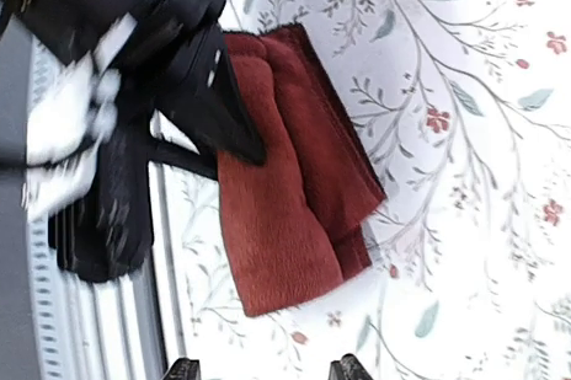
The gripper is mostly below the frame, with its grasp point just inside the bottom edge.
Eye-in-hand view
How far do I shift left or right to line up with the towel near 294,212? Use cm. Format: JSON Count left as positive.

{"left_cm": -1.7}

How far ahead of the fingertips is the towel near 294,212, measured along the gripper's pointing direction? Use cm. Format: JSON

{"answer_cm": 12.1}

